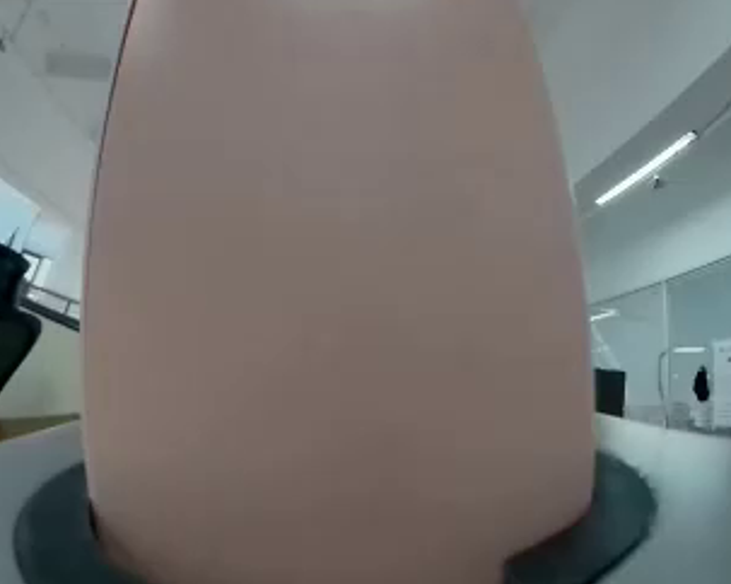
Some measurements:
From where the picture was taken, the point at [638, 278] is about eleven feet away.
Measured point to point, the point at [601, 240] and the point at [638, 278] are two feet apart.
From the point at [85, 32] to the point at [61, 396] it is twelve feet.
